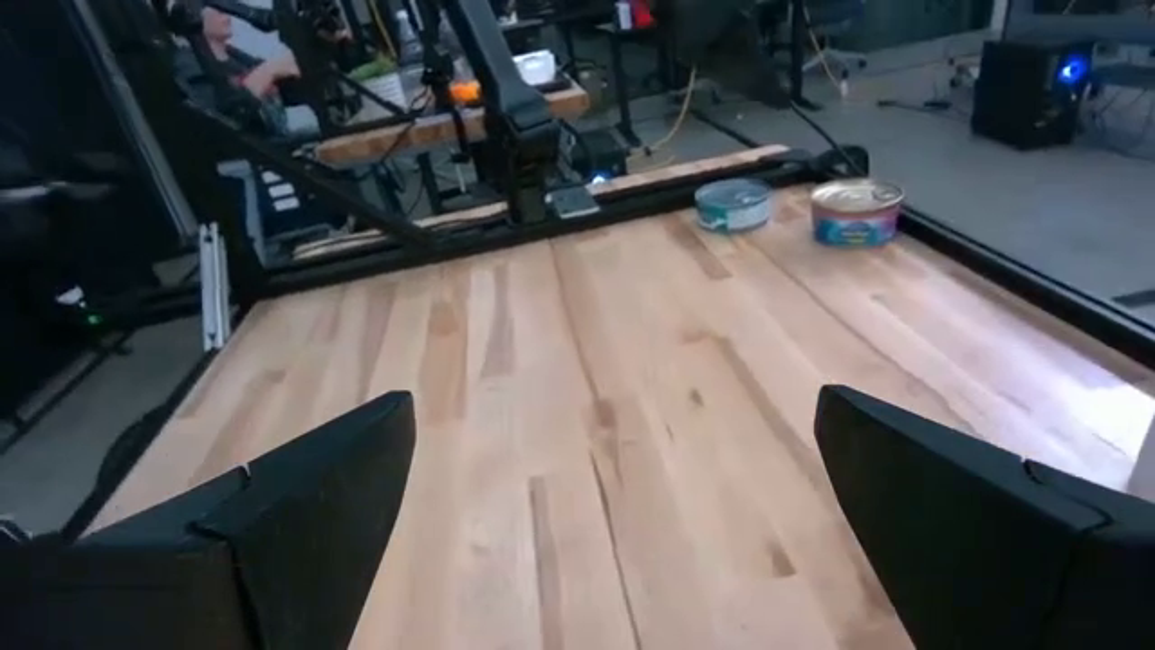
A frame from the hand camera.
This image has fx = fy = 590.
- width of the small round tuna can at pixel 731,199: 79 millimeters
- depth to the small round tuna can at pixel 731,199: 665 millimeters
